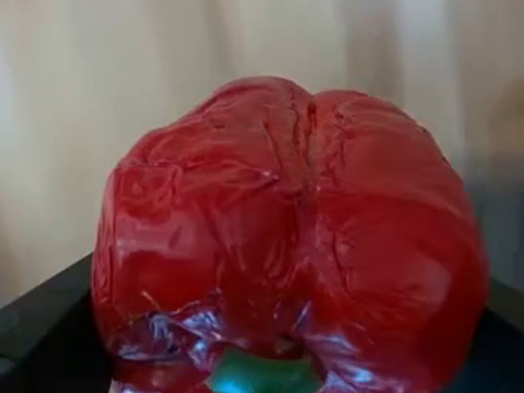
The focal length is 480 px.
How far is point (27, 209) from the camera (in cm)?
26.6
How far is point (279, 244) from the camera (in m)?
0.071
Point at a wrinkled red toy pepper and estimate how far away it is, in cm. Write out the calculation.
Location: (291, 256)
Edges: (93, 259), (486, 259)
Size in the image = 486 - 93 = 393 px
Physical size ≈ 6.2 cm
Distance = focal length * physical size / size in the image = 480 * 6.2 / 393 = 7.6 cm
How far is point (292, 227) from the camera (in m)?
0.072
